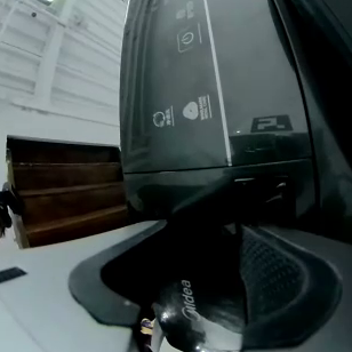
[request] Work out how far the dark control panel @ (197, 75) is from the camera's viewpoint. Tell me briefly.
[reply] Depth: 10 centimetres.
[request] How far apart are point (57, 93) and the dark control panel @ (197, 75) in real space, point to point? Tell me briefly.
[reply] Looks like 211 centimetres.
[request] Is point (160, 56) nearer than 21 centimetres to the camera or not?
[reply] Yes
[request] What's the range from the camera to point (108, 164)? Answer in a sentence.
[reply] I'd estimate 194 centimetres.
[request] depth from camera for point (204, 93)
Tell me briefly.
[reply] Depth: 10 centimetres.
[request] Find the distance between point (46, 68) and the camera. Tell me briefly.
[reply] Maybe 128 centimetres.
